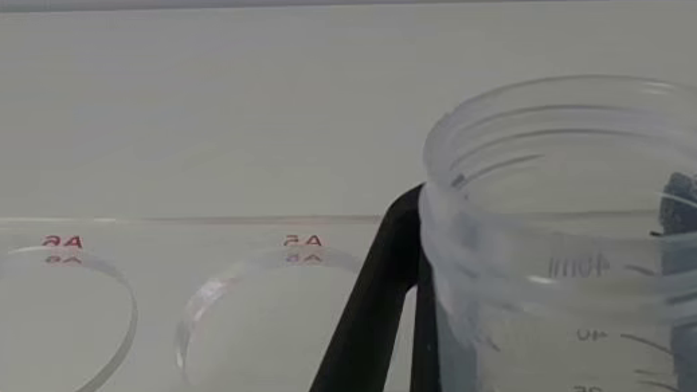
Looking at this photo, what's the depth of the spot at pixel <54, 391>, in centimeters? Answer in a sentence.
From the viewpoint of this photo, the spot at pixel <54, 391> is 22.5 centimetres away.

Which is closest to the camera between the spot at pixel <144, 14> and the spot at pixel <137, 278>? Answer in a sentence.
The nearer to the camera, of the spot at pixel <144, 14> and the spot at pixel <137, 278>, is the spot at pixel <137, 278>.

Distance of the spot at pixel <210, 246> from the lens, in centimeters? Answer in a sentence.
Looking through the camera, the spot at pixel <210, 246> is about 25.1 centimetres away.

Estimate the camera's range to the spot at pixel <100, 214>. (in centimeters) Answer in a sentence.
Seen from the camera, the spot at pixel <100, 214> lies at a depth of 27.0 centimetres.

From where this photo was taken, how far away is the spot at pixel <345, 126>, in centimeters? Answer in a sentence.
By my estimate, the spot at pixel <345, 126> is 28.3 centimetres from the camera.

